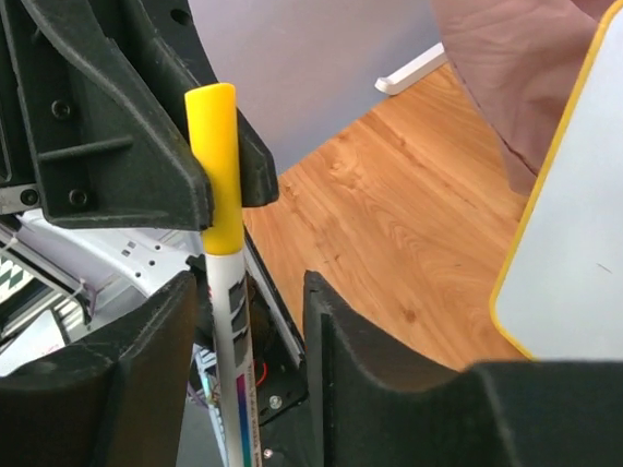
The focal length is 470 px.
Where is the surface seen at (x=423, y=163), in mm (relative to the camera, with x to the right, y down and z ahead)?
(147, -94, 635)

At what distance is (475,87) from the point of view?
40.2 centimetres

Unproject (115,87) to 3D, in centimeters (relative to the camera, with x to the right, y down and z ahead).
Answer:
(-5.1, -3.8, 11.7)

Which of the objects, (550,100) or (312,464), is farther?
(312,464)

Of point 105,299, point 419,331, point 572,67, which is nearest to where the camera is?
point 572,67

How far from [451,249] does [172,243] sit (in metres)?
0.31

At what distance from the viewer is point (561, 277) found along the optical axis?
1.212 ft

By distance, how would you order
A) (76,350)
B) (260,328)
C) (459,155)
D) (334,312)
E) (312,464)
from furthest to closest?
(459,155) → (260,328) → (312,464) → (334,312) → (76,350)

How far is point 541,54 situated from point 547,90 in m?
0.04

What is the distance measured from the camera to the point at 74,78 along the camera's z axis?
5.62 inches

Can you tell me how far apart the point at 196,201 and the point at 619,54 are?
0.31m

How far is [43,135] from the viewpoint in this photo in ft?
0.47

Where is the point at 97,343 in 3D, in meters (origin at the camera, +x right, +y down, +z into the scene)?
(-0.040, 0.021, 0.085)

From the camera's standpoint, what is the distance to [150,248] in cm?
47.0

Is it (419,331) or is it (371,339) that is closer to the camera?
(371,339)

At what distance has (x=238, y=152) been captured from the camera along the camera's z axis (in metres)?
0.11

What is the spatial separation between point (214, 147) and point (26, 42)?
0.281 feet

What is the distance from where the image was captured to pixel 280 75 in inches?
28.08

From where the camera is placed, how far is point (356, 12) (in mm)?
705

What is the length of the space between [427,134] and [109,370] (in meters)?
0.64

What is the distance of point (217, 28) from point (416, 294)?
0.44 meters

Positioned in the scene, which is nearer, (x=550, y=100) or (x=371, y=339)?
(x=371, y=339)

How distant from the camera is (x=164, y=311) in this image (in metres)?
0.10
